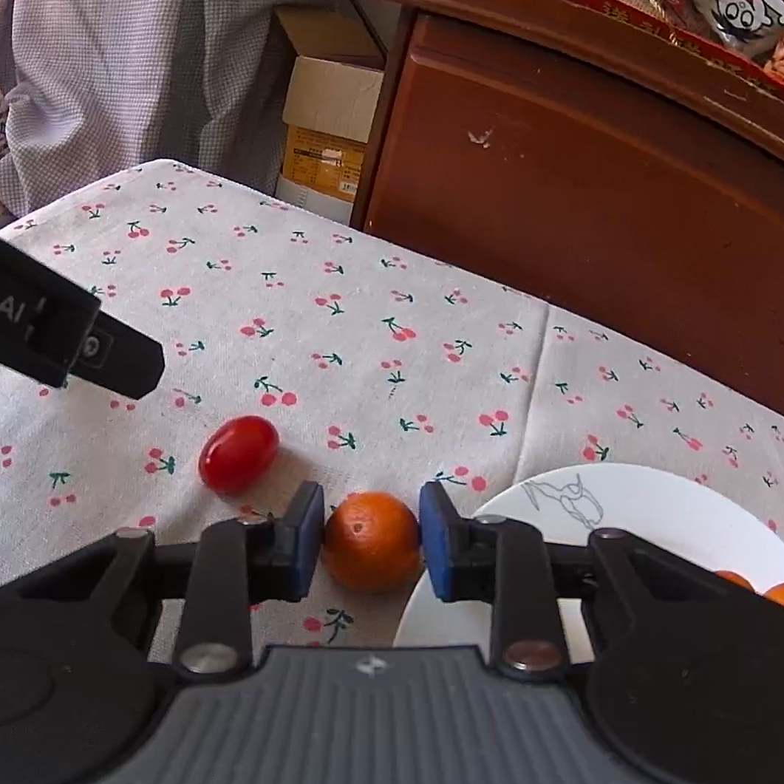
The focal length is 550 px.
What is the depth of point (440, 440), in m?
0.211
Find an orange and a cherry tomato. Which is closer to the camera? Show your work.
Orange: at (371, 535), depth ≈ 14.6 cm
Cherry tomato: at (239, 451), depth ≈ 16.8 cm
Compare the depths: 14.6 < 16.8
Answer: orange
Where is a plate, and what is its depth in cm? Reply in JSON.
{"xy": [663, 508], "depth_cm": 18.8}
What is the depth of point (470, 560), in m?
0.095
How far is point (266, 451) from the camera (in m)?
0.173
